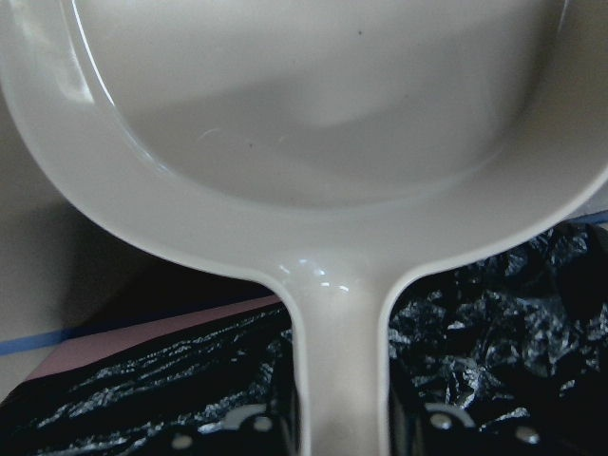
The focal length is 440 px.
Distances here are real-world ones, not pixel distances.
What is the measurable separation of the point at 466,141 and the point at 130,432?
0.619ft

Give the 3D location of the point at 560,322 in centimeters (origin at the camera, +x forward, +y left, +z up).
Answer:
(21.2, -12.3, -4.5)

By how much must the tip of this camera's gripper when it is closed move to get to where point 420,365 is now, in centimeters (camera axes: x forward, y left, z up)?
(5.0, -4.3, -0.8)

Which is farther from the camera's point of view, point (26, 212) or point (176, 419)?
point (26, 212)

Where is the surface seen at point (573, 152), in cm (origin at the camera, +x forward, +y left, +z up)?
(15.5, -9.4, 2.7)

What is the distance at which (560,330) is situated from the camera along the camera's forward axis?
0.21 metres

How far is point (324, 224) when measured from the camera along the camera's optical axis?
0.19 metres

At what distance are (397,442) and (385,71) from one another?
0.15 meters

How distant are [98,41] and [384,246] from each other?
0.492ft

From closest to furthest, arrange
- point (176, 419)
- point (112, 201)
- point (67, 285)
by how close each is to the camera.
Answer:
1. point (112, 201)
2. point (176, 419)
3. point (67, 285)

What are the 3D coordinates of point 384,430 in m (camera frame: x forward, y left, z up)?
(0.132, -0.023, -0.061)

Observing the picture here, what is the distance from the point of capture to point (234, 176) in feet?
0.65

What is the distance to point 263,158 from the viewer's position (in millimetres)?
198

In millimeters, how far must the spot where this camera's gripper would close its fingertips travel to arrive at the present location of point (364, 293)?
41

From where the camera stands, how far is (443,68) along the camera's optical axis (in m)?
0.19

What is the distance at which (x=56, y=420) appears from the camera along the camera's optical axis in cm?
18.9

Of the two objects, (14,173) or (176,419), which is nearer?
(176,419)

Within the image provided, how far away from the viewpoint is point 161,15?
188 mm

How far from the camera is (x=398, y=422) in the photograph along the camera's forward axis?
0.410ft

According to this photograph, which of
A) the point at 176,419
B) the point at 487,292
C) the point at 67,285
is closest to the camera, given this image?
the point at 176,419

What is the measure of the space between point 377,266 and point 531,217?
5.2cm

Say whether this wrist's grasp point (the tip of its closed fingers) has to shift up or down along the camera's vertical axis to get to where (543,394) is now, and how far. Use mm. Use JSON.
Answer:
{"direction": "down", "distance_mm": 26}

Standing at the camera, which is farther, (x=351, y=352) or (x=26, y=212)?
(x=26, y=212)

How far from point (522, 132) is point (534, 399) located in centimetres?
13.3

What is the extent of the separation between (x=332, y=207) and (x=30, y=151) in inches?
4.59

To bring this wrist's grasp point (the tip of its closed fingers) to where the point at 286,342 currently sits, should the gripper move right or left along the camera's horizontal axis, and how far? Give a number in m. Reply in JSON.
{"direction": "left", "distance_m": 0.021}

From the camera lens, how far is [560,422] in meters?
0.22
